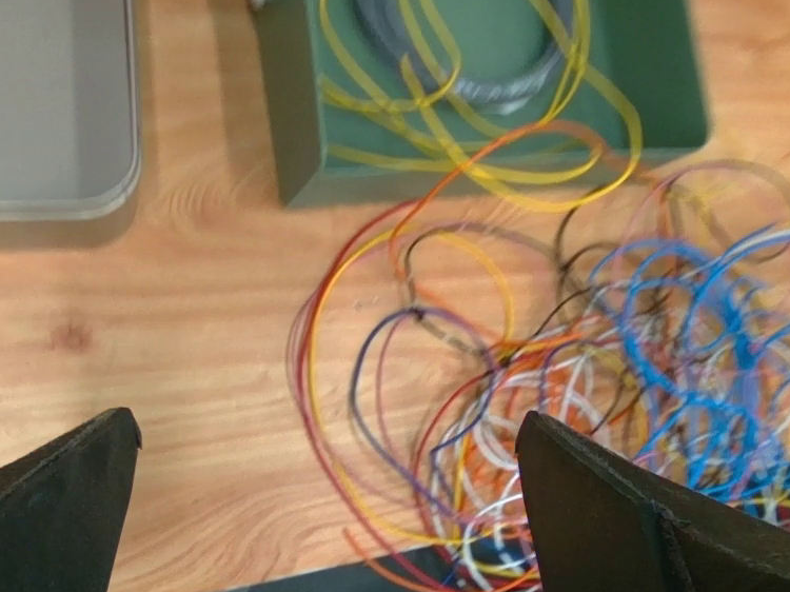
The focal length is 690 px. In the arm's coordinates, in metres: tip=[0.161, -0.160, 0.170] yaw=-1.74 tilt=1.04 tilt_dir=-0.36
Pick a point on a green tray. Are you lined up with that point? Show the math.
Green tray: at (645, 59)
Where the gripper would land if it went straight down: (218, 435)
Gap right in the picture ≈ 0.204 m
Gap up in the picture ≈ 0.192 m
Picture right, in the arm's axes = (cos(yaw), sin(yaw)) = (cos(-1.74), sin(-1.74)) = (-0.168, -0.986)
Picture up, in the arm's axes = (-sin(yaw), cos(yaw)) = (0.986, -0.168)
Move = gap right · picture right + gap up · picture up = 0.204 · (-0.168, -0.986) + 0.192 · (0.986, -0.168) = (0.155, -0.233) m
Target = tip + move = (0.161, -0.160) + (0.155, -0.233) = (0.316, -0.393) m
Length of the move = √(0.155² + (-0.233)²) = 0.280 m
Lined up (within 0.02 m)? 0.280 ≥ 0.02, so no
